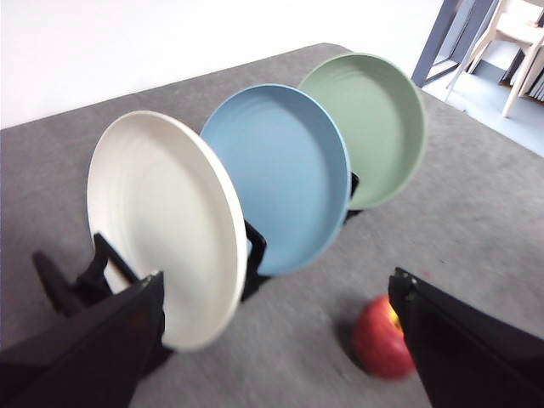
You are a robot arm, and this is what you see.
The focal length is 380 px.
Which is the more faraway one, the rack at (59, 280) or pixel (85, 212)?
pixel (85, 212)
Which is the more faraway one, the apple at (381, 340) or pixel (322, 99)?
pixel (322, 99)
Which is the more faraway one, pixel (28, 26) or pixel (201, 316)?
pixel (28, 26)
Which is the more faraway one, pixel (326, 84) or pixel (95, 246)?
pixel (326, 84)
Please tell me the depth of pixel (63, 110) as seen from the camera. In cm, please. Round it.
approximately 59 cm
